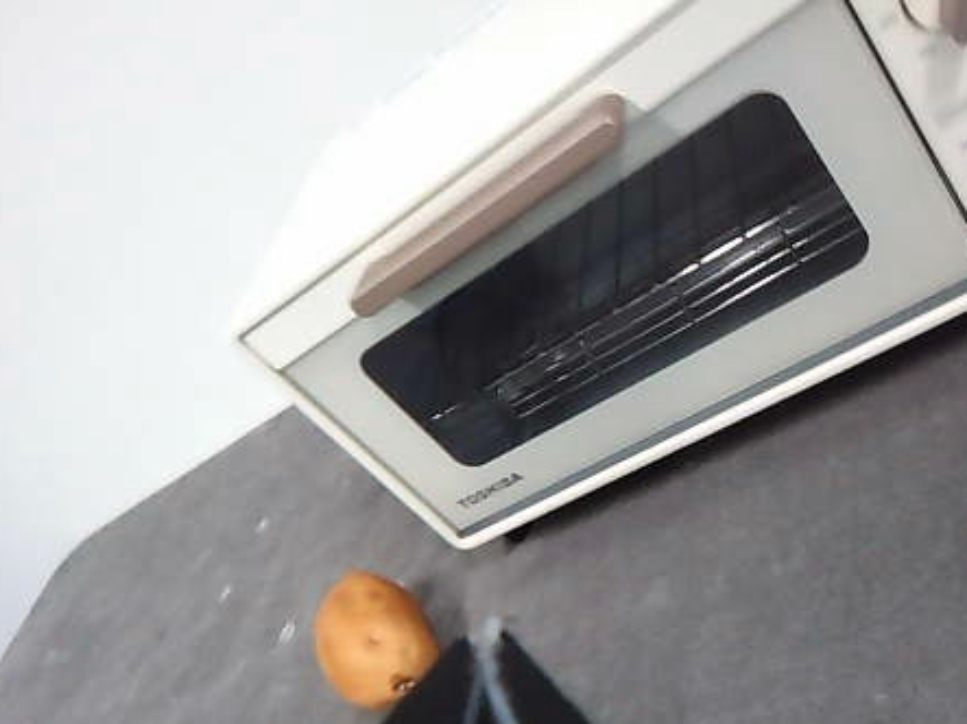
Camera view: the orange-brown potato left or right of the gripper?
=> left
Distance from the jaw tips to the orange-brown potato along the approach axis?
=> 32.8cm
